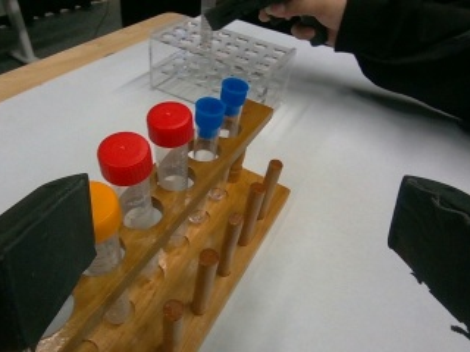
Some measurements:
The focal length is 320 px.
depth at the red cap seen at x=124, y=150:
12.4 cm.
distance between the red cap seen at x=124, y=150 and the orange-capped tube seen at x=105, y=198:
2.2 cm.
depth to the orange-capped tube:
11.3 cm.
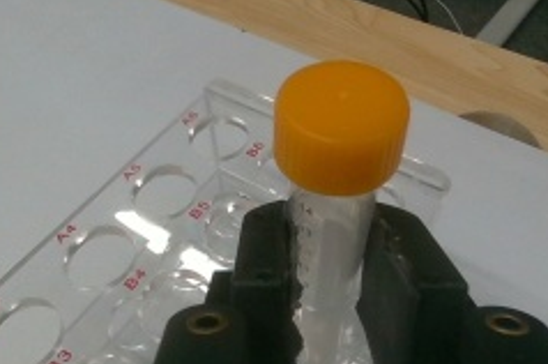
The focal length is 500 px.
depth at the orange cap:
6.3 cm.
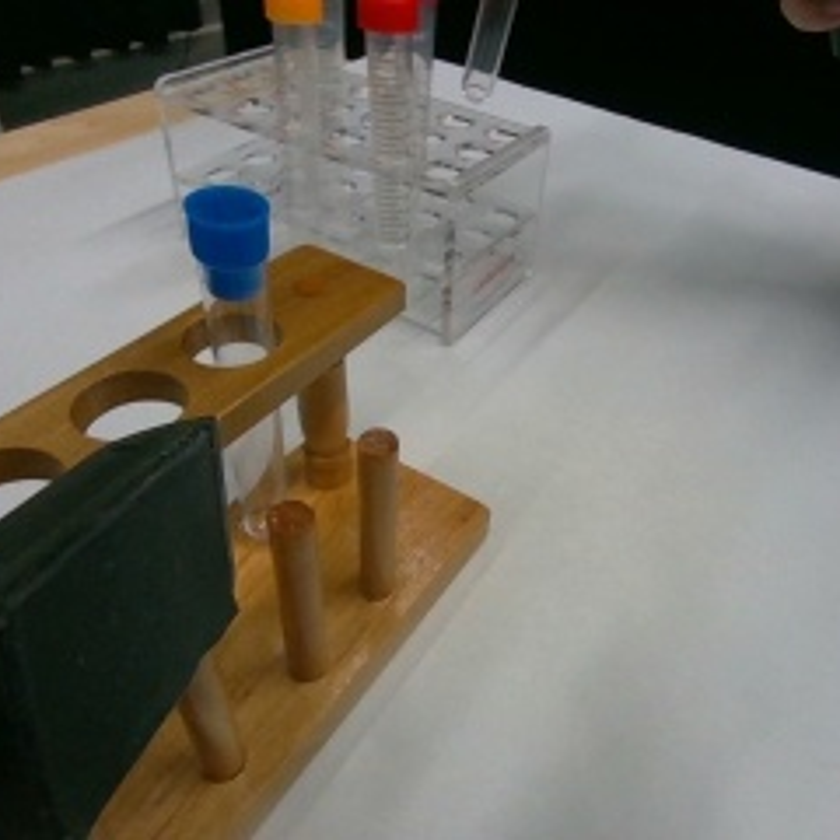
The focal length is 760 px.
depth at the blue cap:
15.5 cm.
